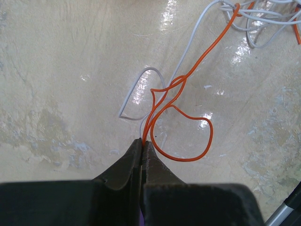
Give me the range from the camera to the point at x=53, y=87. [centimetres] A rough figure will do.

22 centimetres, roughly.

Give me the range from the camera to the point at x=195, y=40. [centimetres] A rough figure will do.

18 centimetres, roughly.

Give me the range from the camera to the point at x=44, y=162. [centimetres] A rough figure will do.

26 centimetres, roughly.

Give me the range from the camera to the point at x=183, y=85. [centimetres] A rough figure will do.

19 centimetres, roughly.

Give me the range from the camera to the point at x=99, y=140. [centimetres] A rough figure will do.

23 centimetres, roughly.

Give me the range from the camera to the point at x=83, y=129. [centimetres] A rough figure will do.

23 centimetres, roughly.

